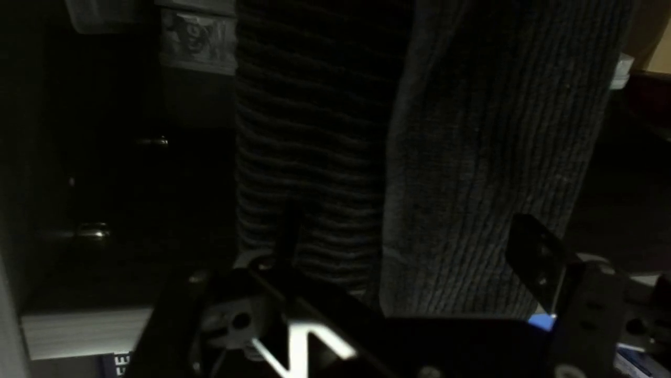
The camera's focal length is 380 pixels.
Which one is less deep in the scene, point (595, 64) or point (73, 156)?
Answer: Point (595, 64)
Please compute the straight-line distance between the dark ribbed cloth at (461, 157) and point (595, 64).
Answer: 56 mm
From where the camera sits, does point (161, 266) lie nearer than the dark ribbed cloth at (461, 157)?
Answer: Nope
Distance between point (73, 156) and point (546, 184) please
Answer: 249 mm
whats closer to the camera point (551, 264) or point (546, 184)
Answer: Point (551, 264)
